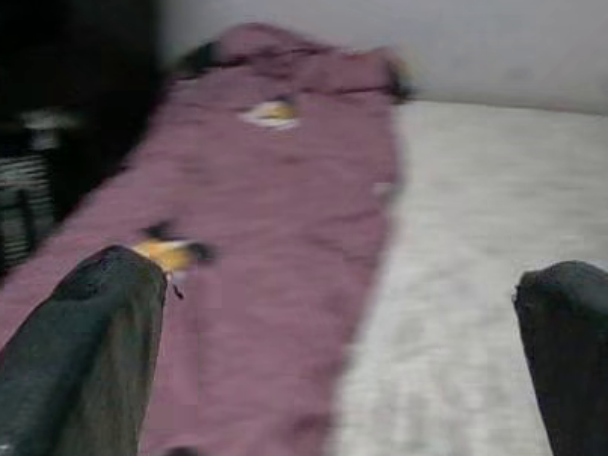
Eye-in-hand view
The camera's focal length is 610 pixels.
Question: The point at 254,322 nearer to the lens than the point at 554,426? (Y/N)
Answer: N

Question: Can you tell how far the point at 331,227 is from the camera?
Answer: 81.8 cm

Question: Estimate the camera's range to the point at 521,323.
Answer: 10.4 cm

Question: What depth does the camera see the point at 133,406 at?
Answer: 8.6 cm

